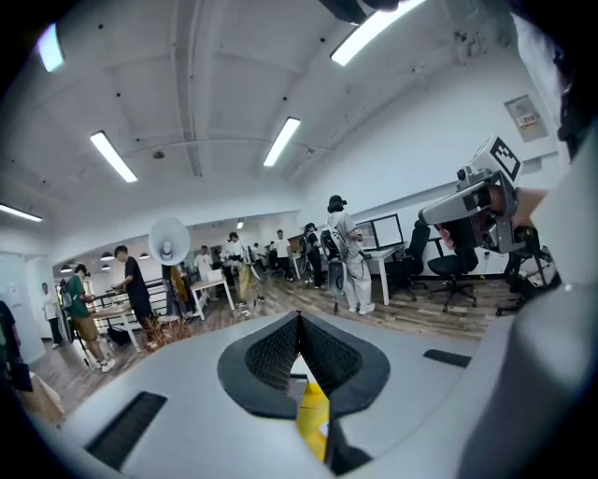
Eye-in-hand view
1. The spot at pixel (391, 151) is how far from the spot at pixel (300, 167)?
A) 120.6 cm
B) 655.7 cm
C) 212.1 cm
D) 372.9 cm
C
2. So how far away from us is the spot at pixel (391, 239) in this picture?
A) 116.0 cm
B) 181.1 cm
B
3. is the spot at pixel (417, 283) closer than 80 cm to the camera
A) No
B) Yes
A
